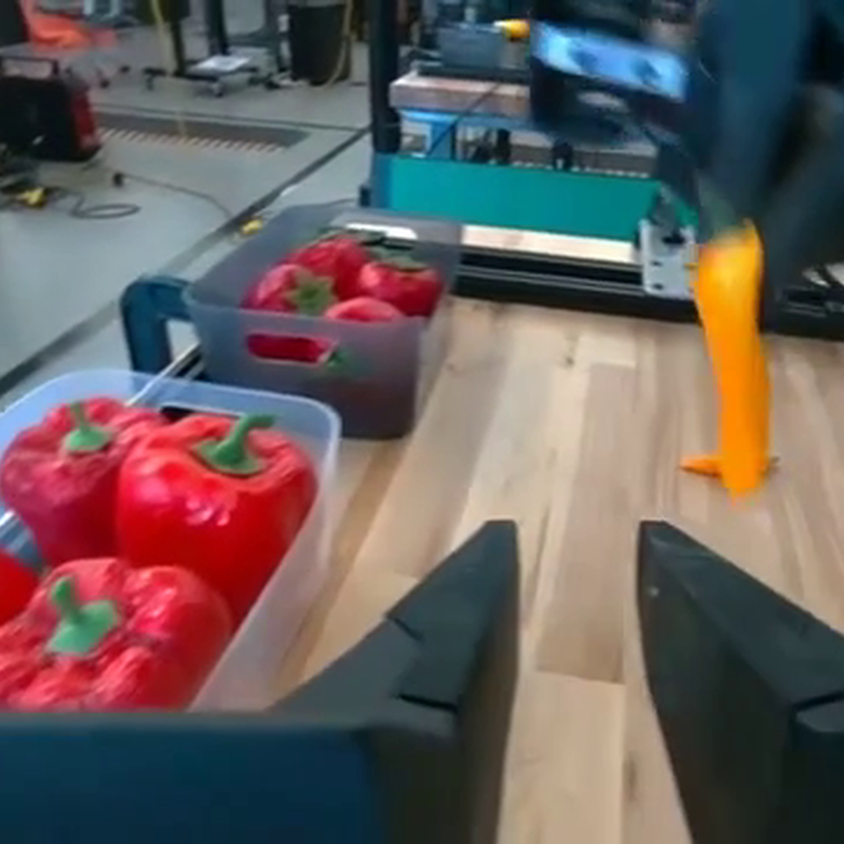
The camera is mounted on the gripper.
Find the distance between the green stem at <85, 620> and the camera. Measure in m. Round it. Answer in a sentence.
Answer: The distance from the camera to the green stem at <85, 620> is 0.22 m.
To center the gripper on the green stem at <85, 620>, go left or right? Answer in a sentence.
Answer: To bring the tool in line with the green stem at <85, 620>, nudge it left.
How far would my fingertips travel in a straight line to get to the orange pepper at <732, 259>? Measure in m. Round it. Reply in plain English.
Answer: Straight-line range from the fingertips to the orange pepper at <732, 259>: 0.08 m.
